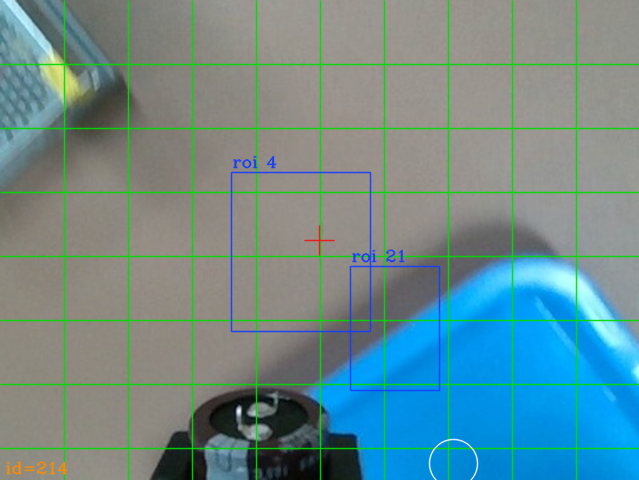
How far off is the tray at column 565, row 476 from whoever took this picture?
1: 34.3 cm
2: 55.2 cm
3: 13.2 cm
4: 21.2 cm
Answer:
1
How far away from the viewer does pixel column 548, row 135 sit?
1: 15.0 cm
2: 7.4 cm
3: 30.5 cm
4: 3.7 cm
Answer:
3
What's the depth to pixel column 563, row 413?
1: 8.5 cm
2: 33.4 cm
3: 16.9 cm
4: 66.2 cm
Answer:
2
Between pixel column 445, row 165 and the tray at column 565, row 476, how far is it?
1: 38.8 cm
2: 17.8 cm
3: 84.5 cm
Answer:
2
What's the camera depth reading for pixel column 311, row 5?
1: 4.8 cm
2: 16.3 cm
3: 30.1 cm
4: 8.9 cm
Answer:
3
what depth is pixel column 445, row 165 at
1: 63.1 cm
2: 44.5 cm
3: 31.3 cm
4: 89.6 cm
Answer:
3
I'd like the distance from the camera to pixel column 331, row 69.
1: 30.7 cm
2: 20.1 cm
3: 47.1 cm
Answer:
1
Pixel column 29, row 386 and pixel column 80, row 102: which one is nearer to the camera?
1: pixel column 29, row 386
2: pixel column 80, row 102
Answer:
2
